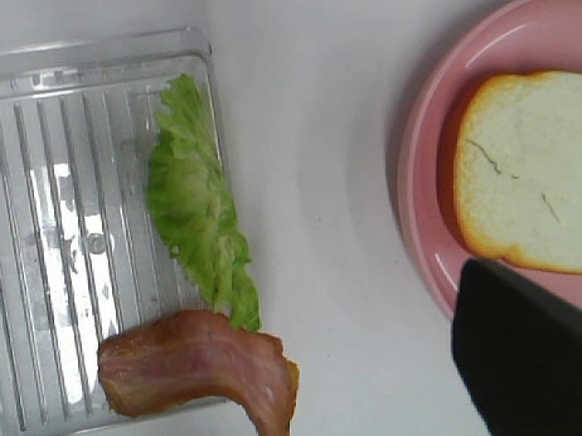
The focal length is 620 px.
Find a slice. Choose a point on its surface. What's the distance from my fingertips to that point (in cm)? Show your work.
Where the fingertips would meet: pixel (208, 307), depth: about 12.1 cm
Slice: pixel (534, 145), depth: about 30.7 cm
Forward = object depth - fingertip depth = 30.7 - 12.1 = 18.6 cm
Right of the fingertips: about 15.9 cm
Down from the fingertips: about -3.1 cm
Total distance = sqrt(forward^2 + right^2 + down^2) = sqrt(18.6^2 + 15.9^2 + (-3.1)^2) = 24.7 cm
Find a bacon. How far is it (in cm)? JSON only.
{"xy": [184, 357], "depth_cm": 31.2}
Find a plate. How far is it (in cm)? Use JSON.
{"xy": [557, 27], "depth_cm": 32.6}
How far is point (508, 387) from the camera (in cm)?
10.4
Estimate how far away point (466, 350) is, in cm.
11.8
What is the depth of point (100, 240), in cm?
31.4
